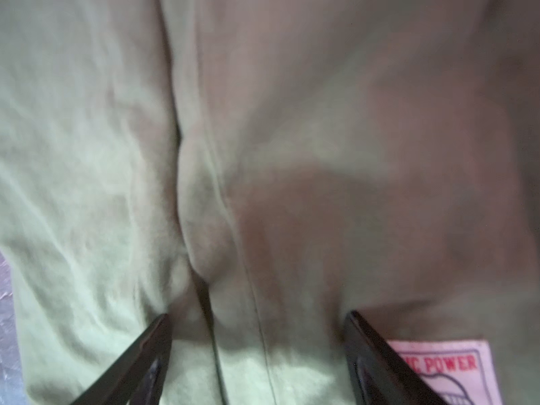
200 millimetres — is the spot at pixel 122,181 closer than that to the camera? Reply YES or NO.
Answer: YES.
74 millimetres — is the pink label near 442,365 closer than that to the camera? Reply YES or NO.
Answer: NO.
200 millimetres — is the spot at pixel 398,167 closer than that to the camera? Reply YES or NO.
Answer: YES.
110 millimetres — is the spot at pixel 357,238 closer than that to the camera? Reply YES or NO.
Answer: YES.
